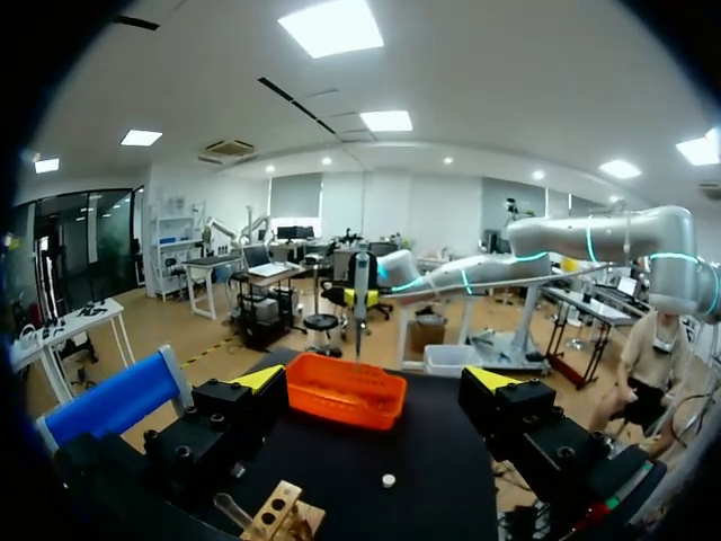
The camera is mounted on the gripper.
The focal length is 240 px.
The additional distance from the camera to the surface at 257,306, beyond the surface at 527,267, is 1.99 meters.
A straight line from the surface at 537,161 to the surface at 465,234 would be 2.40 meters long.
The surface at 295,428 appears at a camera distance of 0.45 meters.
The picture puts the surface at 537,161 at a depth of 2.79 meters.
